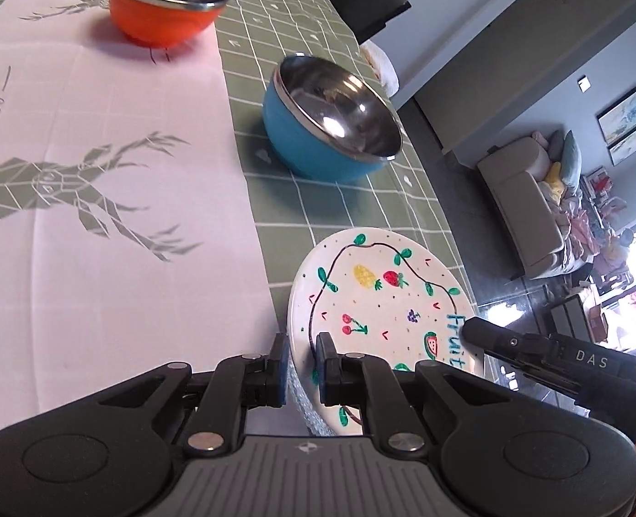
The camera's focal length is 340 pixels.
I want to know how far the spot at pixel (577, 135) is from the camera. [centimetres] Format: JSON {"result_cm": 226.4}
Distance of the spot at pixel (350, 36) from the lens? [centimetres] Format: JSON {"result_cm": 55.1}
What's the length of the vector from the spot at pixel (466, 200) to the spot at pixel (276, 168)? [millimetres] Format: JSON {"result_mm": 2298}
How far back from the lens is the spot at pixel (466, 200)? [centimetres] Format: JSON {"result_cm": 227.3}
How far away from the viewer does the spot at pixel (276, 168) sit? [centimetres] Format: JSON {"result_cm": 28.6}
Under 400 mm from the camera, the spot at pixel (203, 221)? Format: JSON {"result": true}
